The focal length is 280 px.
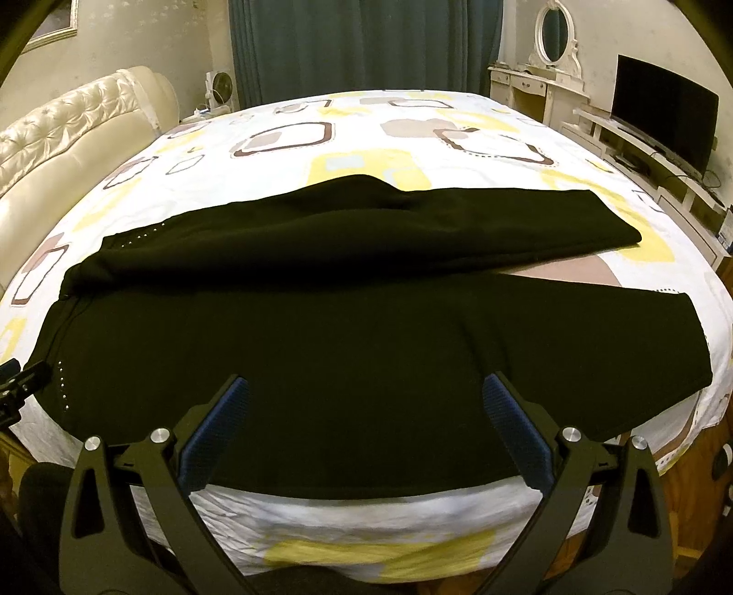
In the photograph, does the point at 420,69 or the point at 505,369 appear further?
the point at 420,69

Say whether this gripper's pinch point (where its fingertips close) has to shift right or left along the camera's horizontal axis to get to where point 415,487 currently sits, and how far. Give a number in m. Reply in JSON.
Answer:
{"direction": "right", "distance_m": 0.025}

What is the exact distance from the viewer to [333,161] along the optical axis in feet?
1.472

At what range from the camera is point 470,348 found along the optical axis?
0.179m

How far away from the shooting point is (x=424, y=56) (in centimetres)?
203.4

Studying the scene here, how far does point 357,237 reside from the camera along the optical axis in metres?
0.229

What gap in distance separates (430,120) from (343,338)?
724mm

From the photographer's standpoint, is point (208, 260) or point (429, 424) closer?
point (429, 424)

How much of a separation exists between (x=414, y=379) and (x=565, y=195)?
37.3 cm

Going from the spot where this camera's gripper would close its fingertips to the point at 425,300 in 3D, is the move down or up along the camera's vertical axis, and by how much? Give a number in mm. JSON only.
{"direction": "up", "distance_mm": 33}

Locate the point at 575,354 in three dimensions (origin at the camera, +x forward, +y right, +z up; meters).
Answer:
(0.165, 0.156, -0.044)

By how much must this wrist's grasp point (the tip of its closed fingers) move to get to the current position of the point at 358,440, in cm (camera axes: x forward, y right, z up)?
(1.5, -0.6, -4.5)

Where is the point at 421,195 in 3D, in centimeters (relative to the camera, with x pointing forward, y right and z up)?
(31.4, 6.5, 11.8)

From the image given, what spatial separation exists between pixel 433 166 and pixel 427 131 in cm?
23.8

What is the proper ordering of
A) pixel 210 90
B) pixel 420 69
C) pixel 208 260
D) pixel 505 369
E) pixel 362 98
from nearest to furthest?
1. pixel 505 369
2. pixel 208 260
3. pixel 362 98
4. pixel 210 90
5. pixel 420 69

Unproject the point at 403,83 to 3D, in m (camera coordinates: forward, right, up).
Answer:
(2.252, 0.376, 2.153)

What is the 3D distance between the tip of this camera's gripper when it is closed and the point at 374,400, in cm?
4.0

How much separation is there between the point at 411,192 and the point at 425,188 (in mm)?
55

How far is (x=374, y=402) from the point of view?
0.520ft

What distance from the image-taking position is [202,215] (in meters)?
0.326

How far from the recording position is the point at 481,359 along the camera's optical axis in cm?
17.2

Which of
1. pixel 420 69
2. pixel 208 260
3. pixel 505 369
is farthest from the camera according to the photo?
pixel 420 69

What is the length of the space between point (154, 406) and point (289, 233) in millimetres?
179

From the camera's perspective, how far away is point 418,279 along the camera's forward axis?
0.226m

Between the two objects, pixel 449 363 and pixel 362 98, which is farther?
pixel 362 98

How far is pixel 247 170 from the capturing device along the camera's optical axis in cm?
46.1

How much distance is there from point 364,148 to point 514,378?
1.559ft
